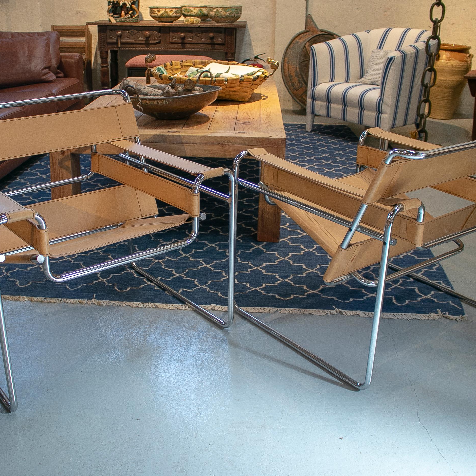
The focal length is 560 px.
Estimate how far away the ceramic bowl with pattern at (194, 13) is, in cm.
537.9
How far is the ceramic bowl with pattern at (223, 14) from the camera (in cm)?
537.9
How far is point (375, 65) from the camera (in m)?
4.54
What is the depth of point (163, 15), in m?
5.34
